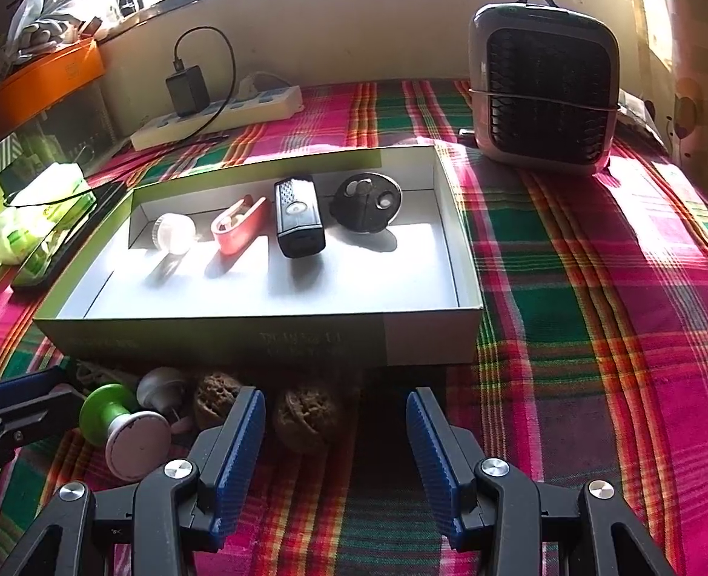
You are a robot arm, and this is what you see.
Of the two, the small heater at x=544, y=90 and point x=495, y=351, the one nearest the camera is point x=495, y=351.
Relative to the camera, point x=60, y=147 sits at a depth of 42.2 centimetres.
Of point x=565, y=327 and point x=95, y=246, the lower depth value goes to point x=565, y=327.
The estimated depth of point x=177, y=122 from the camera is 43.9 centimetres.
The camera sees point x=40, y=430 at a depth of 11.0 centimetres.
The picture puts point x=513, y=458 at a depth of 12.5 centimetres.
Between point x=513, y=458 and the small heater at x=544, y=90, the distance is 23.8 centimetres.
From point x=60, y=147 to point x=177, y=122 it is 22.0 centimetres.
